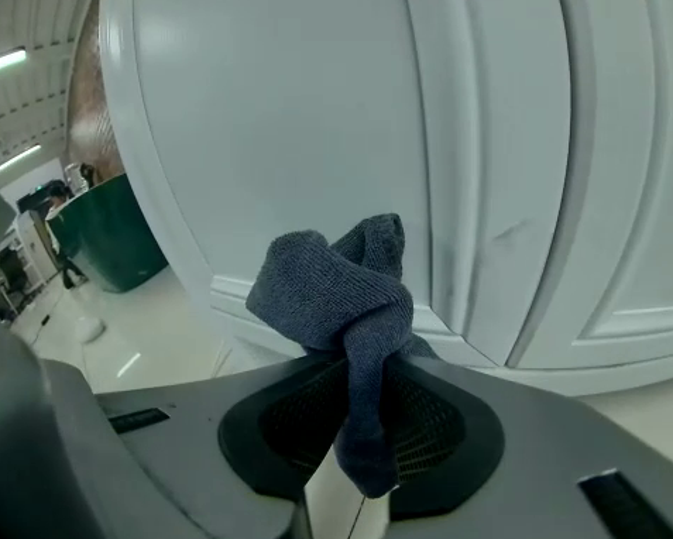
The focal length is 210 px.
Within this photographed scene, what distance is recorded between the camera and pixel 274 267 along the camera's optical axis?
9.0 centimetres

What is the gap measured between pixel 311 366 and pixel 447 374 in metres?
0.056

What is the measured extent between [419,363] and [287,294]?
64mm

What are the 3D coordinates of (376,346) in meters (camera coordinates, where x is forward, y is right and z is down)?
(0.094, 0.017, 0.035)

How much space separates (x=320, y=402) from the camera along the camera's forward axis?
0.273 ft

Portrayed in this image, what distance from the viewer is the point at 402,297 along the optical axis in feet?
0.312

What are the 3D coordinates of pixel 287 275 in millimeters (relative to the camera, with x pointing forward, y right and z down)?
(88, -20, 3)

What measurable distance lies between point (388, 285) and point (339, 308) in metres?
0.024

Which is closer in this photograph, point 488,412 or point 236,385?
point 488,412

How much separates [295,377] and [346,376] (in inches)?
1.03

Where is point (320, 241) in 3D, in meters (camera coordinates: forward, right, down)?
(0.089, -0.007, -0.011)

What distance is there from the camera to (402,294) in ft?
0.312

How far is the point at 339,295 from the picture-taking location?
88 mm

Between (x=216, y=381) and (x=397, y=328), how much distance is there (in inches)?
3.06

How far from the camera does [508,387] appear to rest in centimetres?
5.9

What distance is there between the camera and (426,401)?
2.69 inches

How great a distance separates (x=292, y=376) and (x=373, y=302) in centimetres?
4.4

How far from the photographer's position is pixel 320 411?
0.083m

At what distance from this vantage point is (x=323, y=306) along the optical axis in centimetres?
8.8
